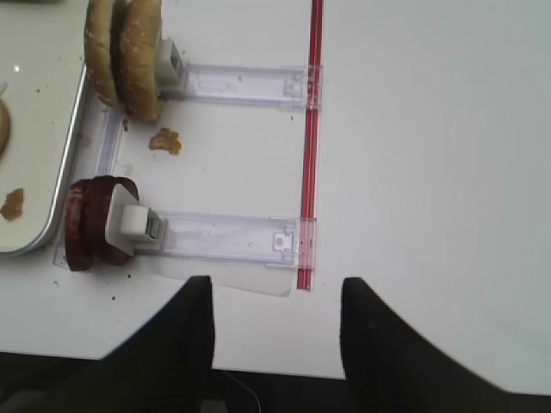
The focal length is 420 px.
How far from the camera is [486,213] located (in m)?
0.327

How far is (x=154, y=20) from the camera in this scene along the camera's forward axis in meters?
0.292

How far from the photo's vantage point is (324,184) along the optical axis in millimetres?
335

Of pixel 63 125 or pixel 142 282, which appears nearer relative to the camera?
pixel 142 282

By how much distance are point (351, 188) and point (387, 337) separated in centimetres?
25.5

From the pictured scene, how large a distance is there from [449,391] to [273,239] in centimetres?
25.6

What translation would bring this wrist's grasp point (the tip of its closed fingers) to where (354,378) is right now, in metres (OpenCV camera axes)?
(0.019, 0.012, -0.017)

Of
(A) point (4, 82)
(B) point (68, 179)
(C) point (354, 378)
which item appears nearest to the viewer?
(C) point (354, 378)

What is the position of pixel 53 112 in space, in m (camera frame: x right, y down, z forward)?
(-0.186, -0.068, 0.353)

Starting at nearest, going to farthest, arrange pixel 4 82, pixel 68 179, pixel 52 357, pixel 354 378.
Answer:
pixel 354 378
pixel 52 357
pixel 68 179
pixel 4 82

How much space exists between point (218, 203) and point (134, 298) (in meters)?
0.093

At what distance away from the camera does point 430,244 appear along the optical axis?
32.0 cm

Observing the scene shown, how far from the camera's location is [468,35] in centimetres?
37.5

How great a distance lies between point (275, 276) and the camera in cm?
31.3

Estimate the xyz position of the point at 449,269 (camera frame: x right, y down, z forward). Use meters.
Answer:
(0.128, 0.057, 0.314)

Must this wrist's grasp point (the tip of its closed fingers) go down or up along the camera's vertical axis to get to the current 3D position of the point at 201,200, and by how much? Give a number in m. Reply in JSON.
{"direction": "up", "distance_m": 0.027}

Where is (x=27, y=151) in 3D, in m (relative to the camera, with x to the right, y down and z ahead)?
(-0.201, -0.034, 0.341)

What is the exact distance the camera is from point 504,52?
14.56 inches

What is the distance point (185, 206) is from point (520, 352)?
0.264 meters

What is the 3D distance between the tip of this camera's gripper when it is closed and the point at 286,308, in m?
0.193

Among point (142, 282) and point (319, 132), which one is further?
point (319, 132)

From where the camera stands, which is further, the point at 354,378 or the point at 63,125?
the point at 63,125

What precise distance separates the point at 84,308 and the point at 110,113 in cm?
15.8

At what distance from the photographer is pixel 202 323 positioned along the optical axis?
0.342 ft

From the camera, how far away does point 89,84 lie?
0.354 m

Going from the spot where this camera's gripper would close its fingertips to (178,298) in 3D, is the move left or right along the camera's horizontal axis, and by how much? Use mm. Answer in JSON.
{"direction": "left", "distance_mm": 24}

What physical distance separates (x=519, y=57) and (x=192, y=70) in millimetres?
284
